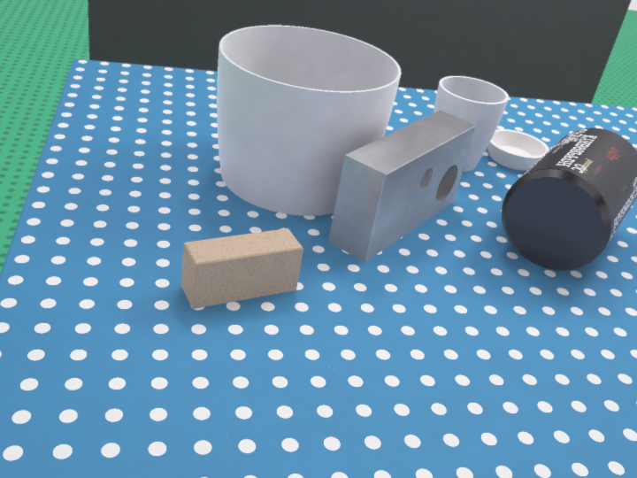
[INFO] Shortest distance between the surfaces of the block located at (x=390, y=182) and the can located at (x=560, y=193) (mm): 45
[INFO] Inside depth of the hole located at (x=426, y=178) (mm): 3
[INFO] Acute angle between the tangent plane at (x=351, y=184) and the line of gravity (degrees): 0
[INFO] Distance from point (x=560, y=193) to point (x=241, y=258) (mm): 218
